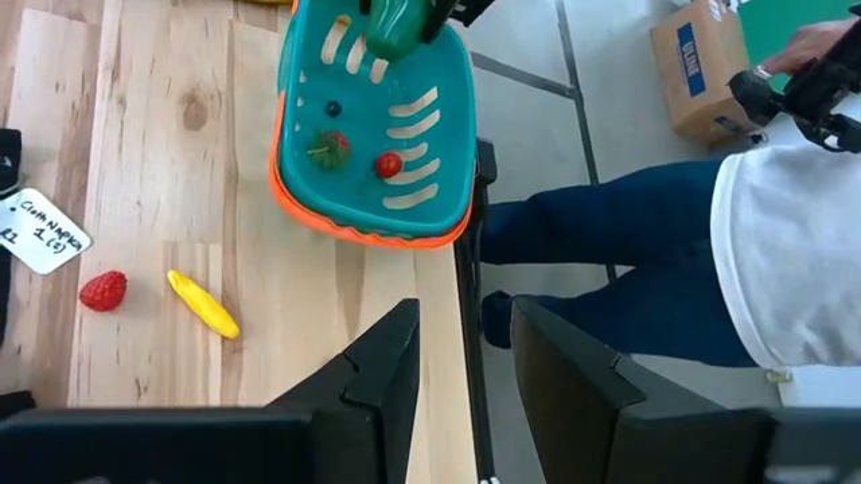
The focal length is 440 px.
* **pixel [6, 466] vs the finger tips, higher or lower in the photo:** lower
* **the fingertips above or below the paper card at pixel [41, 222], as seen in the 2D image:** below
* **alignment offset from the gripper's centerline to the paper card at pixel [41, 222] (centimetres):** left: 26.8, down: 2.7
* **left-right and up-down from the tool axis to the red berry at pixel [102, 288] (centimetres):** left: 22.7, down: 6.7
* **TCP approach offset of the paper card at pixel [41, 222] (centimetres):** 17.4
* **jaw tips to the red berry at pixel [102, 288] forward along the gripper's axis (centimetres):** 15.8
